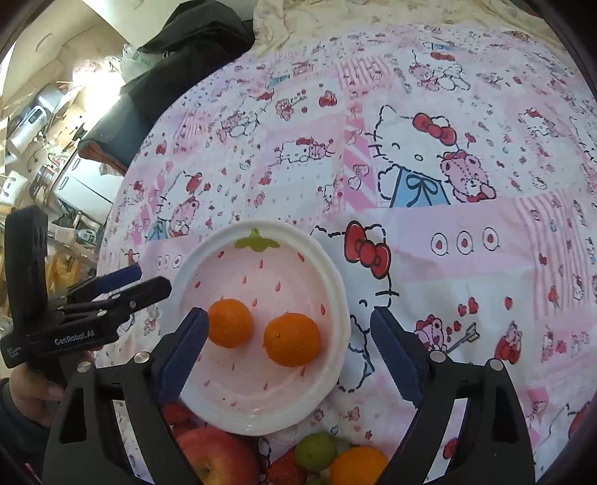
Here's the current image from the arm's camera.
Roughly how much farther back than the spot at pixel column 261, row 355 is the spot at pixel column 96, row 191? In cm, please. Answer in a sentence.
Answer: Behind the spot at pixel column 261, row 355, at a greater camera distance, sits the spot at pixel column 96, row 191, by 155.1 cm.
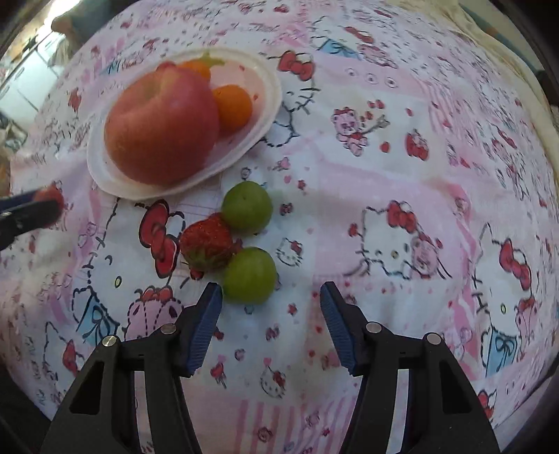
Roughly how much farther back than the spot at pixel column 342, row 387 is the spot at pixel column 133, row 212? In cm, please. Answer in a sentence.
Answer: Behind the spot at pixel column 342, row 387, at a greater camera distance, sits the spot at pixel column 133, row 212, by 4.8 cm.
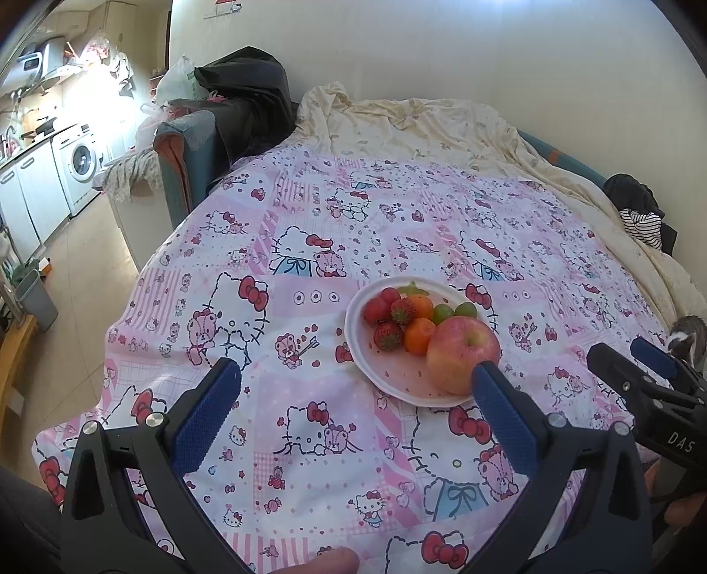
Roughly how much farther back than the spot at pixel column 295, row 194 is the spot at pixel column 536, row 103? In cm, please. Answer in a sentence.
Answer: Behind the spot at pixel column 295, row 194, at a greater camera distance, sits the spot at pixel column 536, row 103, by 49.5 cm.
